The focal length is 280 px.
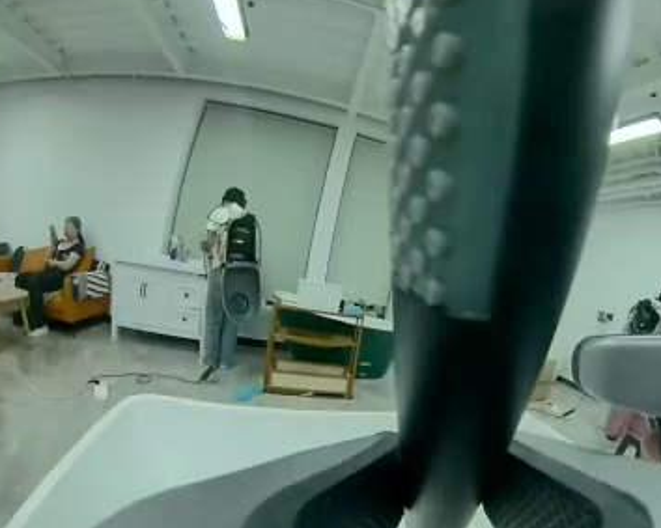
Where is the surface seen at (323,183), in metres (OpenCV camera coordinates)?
(-0.096, -0.911, 3.316)

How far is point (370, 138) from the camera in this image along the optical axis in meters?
3.336

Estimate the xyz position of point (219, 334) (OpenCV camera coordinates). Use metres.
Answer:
(-0.967, 0.575, 2.463)

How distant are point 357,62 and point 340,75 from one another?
320 millimetres

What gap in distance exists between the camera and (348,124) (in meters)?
3.258

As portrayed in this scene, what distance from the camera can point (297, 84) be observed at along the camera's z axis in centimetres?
294.2

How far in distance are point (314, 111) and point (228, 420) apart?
3.267 metres

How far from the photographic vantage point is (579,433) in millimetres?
1496

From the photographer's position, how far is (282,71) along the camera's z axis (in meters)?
2.913

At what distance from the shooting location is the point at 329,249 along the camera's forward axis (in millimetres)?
3259

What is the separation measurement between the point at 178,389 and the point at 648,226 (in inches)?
195.15

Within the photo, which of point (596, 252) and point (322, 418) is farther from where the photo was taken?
point (596, 252)

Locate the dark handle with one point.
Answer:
[478, 111]

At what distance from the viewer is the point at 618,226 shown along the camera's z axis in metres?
2.361

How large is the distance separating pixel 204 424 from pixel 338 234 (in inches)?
106.56

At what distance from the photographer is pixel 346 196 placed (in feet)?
11.040

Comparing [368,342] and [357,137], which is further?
[357,137]
